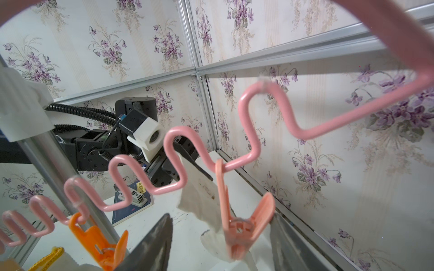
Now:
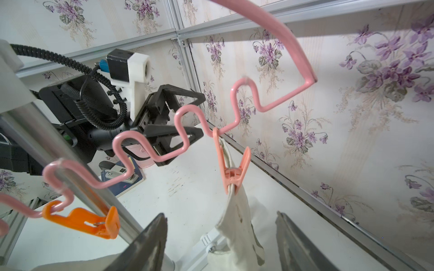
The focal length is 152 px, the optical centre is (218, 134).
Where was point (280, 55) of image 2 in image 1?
[286, 91]
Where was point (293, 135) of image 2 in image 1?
[304, 170]
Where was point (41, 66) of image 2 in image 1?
[82, 97]
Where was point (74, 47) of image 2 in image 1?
[111, 81]
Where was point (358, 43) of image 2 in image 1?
[362, 81]
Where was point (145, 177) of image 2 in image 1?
[153, 202]
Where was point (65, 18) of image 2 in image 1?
[107, 60]
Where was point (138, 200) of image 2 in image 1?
[143, 225]
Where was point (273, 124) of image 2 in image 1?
[283, 158]
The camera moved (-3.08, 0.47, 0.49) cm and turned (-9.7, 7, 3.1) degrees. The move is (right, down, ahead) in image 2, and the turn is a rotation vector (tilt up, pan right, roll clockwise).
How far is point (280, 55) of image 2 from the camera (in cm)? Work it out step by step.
Same point in image 1: (286, 91)
Lens distortion: small, but non-square pixels can throw off triangulation
Estimated depth ≈ 34.5 cm
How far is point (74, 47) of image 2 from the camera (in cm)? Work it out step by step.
Same point in image 1: (111, 81)
Lens distortion: small, but non-square pixels can throw off triangulation
Estimated depth ≈ 50.3 cm
